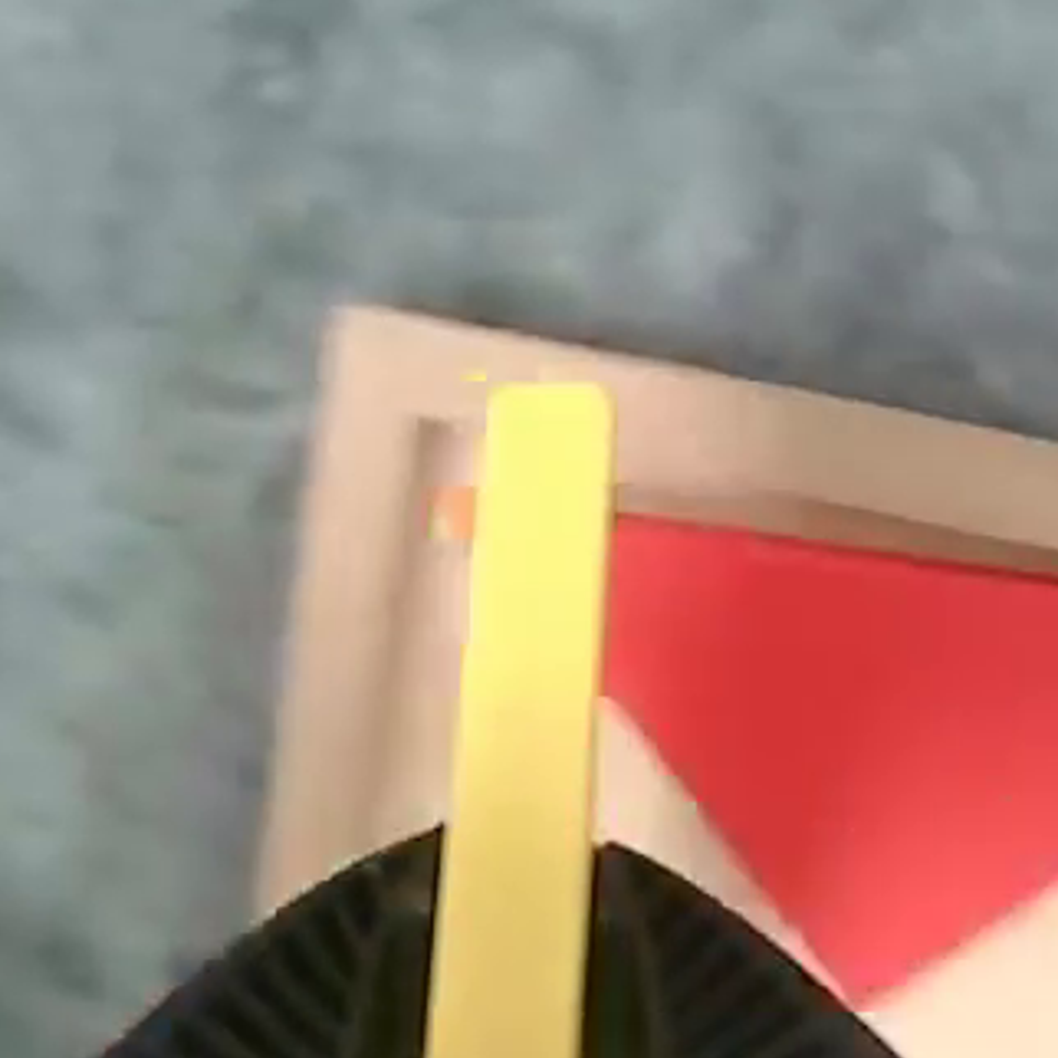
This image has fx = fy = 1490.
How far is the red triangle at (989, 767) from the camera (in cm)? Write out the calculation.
Actual size ~ 4.0 cm
Edge pixels: (967, 938), (1016, 574)
Size in the image = sqrt((1016 - 967)**2 + (938 - 574)**2) = 367 px
Distance = focal length * actual size / size in the image = 1490 * 4.0 / 367 = 16.2 cm
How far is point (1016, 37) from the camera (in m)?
0.145
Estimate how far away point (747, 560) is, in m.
0.153
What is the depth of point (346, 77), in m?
0.153
